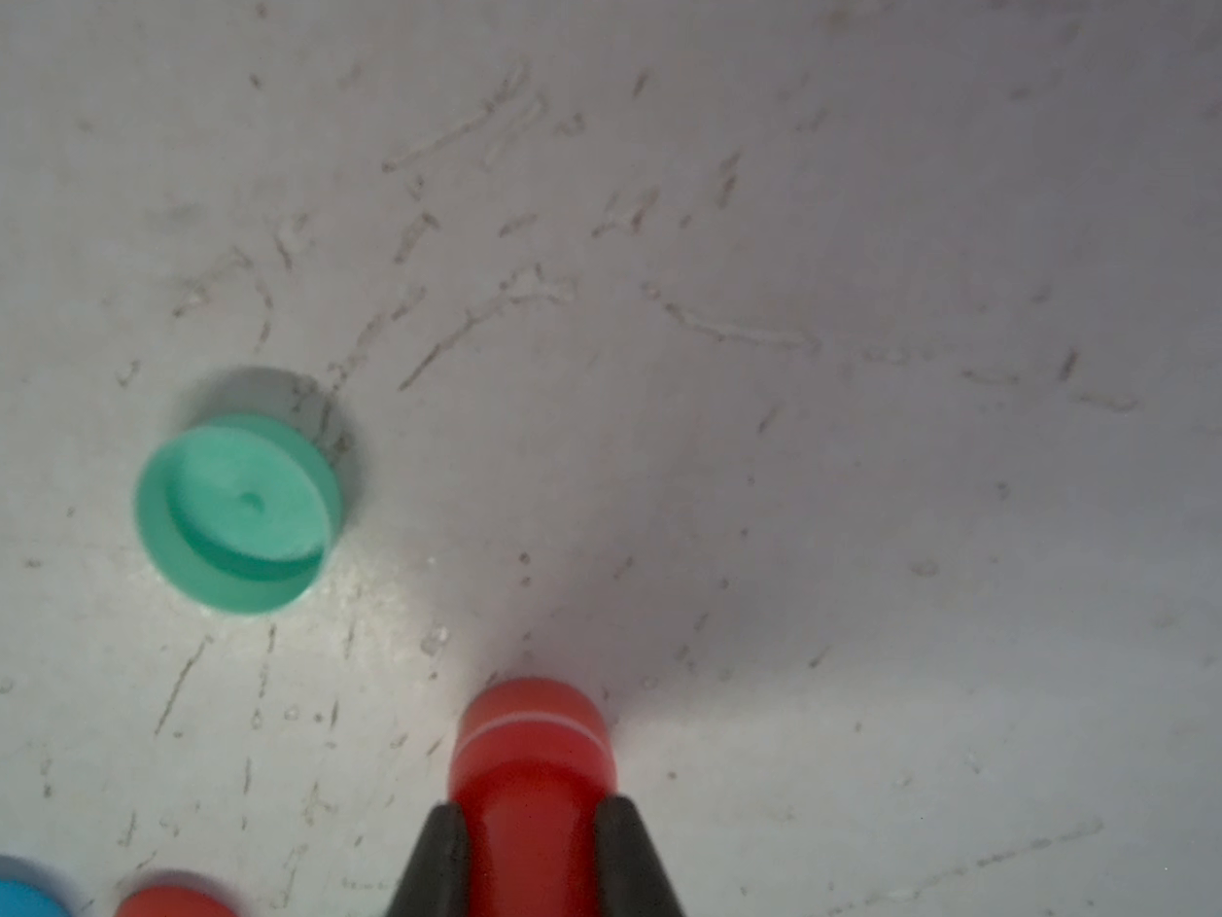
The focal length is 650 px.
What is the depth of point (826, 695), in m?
0.107
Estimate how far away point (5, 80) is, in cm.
7.7
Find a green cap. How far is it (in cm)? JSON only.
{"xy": [236, 492], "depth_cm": 9.3}
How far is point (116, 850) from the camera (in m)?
0.121
